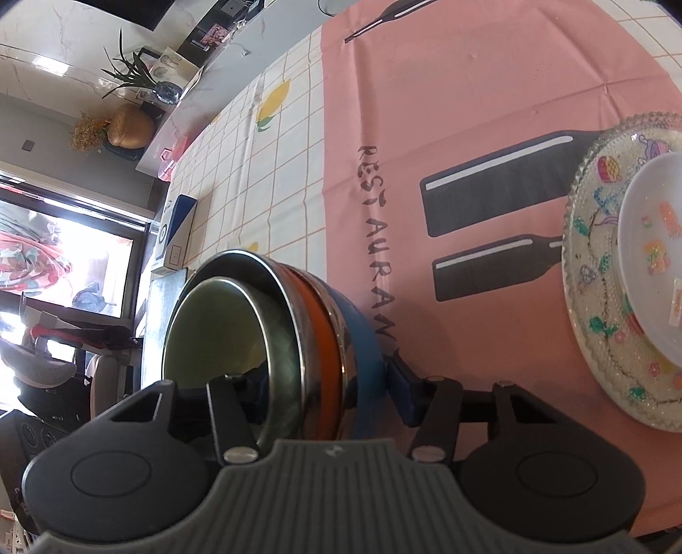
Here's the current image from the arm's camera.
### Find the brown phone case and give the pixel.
There isn't a brown phone case in this view.

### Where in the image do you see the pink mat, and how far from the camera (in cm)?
[469, 107], 17 centimetres

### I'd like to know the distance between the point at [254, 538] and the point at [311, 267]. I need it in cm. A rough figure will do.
21 centimetres

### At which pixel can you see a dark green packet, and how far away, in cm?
I don't see any dark green packet in this image.

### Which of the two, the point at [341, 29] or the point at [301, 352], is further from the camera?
the point at [341, 29]

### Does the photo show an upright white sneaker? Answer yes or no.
no

